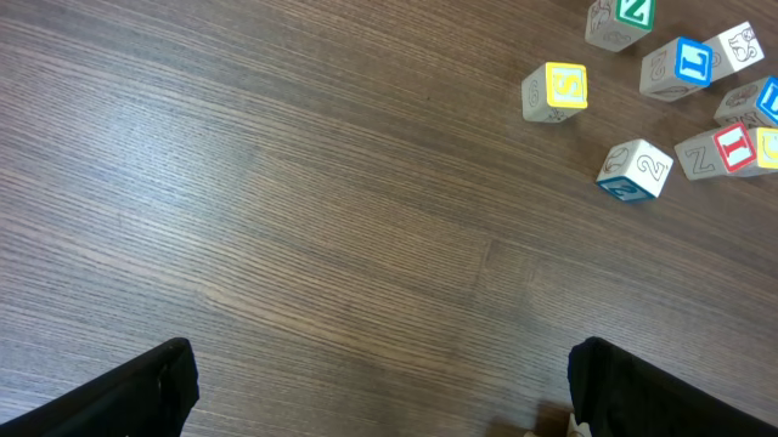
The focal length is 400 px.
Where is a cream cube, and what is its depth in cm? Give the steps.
Position in the image: (636, 168)
Endpoints: (621, 199), (649, 143)
Size in pixels = sqrt((649 - 621)^2 + (199 - 143)^2) = 63 px
Real size ≈ 4.2 cm
Depth = focal length * real size / size in pixels = 400 * 4.2 / 63 = 26.7 cm
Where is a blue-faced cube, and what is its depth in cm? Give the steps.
Position in the image: (676, 72)
Endpoints: (674, 100), (678, 38)
Size in pixels = sqrt((678 - 674)^2 + (100 - 38)^2) = 62 px
Real size ≈ 4.4 cm
Depth = focal length * real size / size in pixels = 400 * 4.4 / 62 = 28.4 cm
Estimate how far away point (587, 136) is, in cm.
29.0
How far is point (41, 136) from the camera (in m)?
0.223
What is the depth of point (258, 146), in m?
0.245
